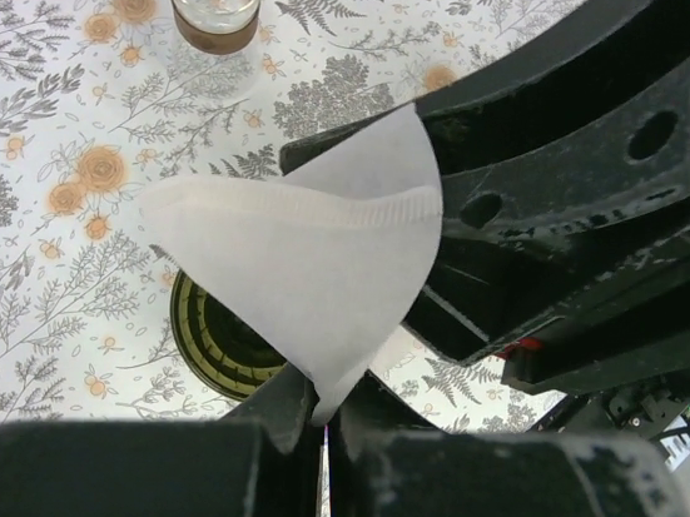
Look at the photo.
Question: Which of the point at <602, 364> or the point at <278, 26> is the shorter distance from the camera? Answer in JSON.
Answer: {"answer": "point at <602, 364>"}

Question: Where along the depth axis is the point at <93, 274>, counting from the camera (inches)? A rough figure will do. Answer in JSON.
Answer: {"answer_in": 18}

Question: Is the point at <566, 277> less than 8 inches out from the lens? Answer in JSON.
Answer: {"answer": true}

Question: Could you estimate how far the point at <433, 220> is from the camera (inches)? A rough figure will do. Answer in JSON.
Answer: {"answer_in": 4}

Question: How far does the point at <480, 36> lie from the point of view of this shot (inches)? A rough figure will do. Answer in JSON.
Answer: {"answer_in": 23}

